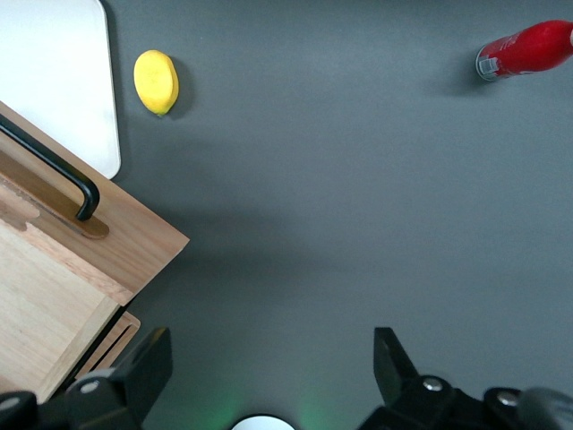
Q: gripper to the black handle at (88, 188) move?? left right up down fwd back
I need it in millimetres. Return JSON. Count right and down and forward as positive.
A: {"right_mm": -157, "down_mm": -59, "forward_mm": 133}
